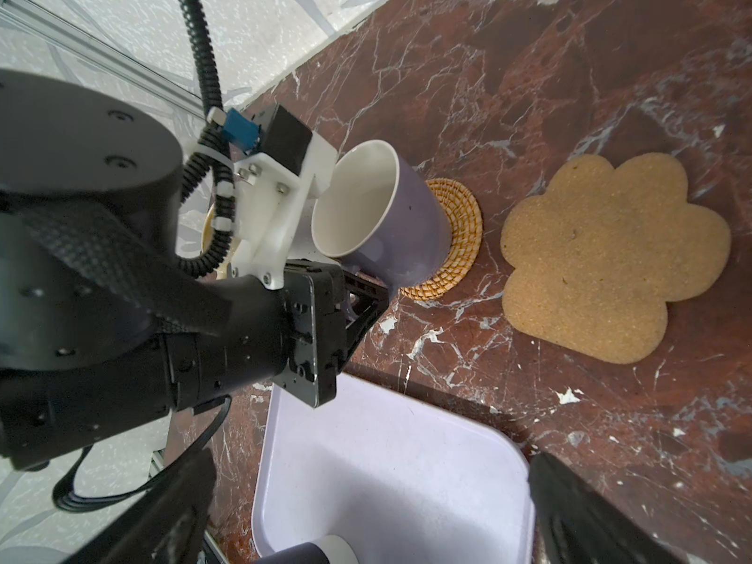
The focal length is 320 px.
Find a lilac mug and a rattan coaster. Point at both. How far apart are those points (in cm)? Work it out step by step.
Lilac mug: pixel (395, 219), depth: about 20.3 cm
Rattan coaster: pixel (462, 235), depth: about 27.1 cm
Difference across the image: about 6.3 cm
Depth difference = 27.1 - 20.3 = 6.8 cm
Straight-line distance = sqrt(difference across the image^2 + depth difference^2) = sqrt(6.3^2 + 6.8^2) = 9.3 cm
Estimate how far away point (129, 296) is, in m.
0.085
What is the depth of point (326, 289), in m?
0.156
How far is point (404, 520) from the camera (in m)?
0.267
